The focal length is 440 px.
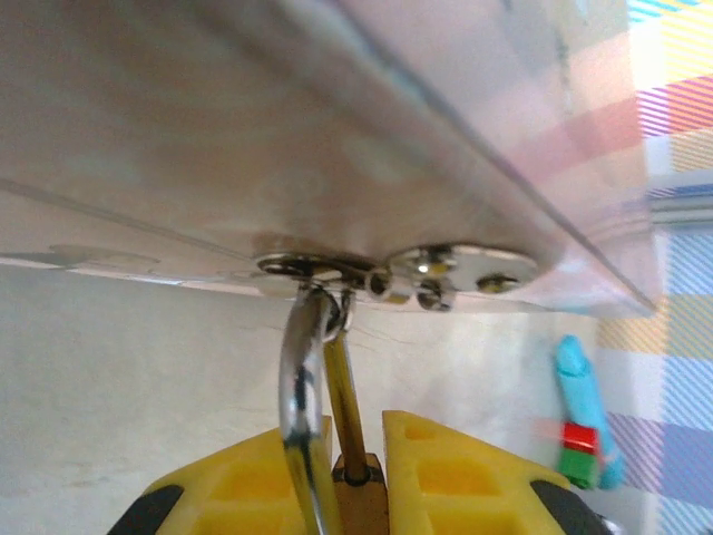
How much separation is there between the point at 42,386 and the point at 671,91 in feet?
1.875

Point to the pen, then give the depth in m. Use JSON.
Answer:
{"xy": [585, 412], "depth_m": 0.432}

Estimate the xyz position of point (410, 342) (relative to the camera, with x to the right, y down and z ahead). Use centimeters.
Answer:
(3.0, 3.6, 21.6)

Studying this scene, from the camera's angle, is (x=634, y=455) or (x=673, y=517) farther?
(x=634, y=455)

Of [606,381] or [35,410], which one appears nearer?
[35,410]

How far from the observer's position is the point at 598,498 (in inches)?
22.47

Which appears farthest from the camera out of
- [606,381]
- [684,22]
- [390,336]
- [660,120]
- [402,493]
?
[606,381]

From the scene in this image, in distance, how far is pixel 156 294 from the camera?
11.6 centimetres

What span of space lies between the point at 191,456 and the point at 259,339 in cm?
3.9

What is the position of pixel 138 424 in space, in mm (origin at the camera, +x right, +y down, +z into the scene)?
(-55, 40, 113)

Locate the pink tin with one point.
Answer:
[334,134]

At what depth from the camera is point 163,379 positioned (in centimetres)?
11.8

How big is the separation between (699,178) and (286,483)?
27.64 inches

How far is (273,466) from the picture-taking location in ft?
0.227

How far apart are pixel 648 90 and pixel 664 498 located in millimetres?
483

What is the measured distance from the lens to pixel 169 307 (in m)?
0.119

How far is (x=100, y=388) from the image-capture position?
105mm

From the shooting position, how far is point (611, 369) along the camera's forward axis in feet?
2.023

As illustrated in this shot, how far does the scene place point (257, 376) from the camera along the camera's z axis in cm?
14.3
